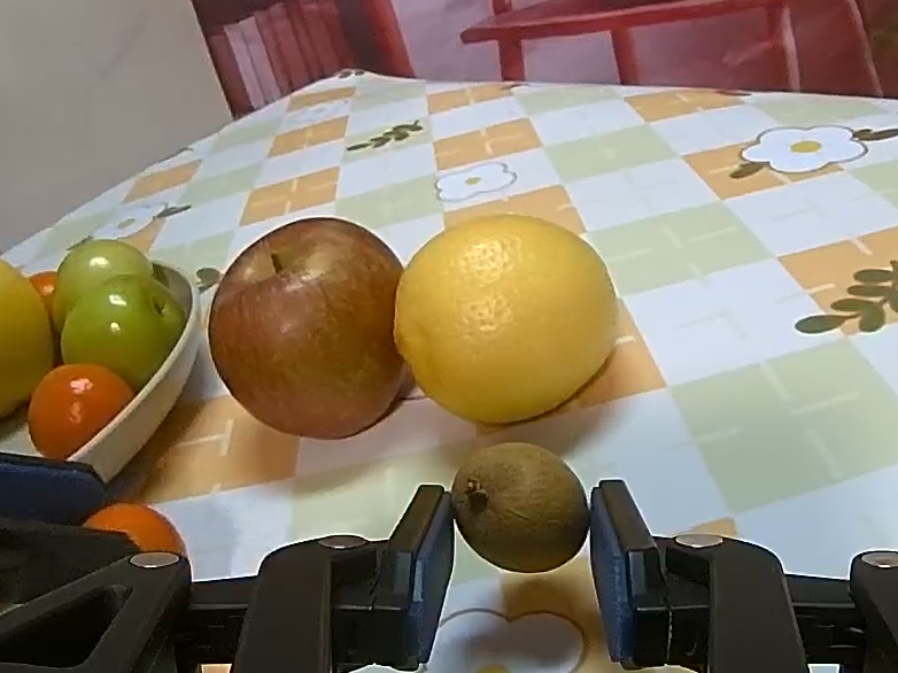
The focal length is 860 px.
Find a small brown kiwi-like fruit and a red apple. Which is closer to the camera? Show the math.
Small brown kiwi-like fruit: pixel (518, 502), depth ≈ 14.4 cm
Red apple: pixel (302, 315), depth ≈ 22.5 cm
Compare the depths: 14.4 < 22.5
Answer: small brown kiwi-like fruit
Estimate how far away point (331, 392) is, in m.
0.23
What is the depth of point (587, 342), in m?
0.22
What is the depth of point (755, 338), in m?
0.25
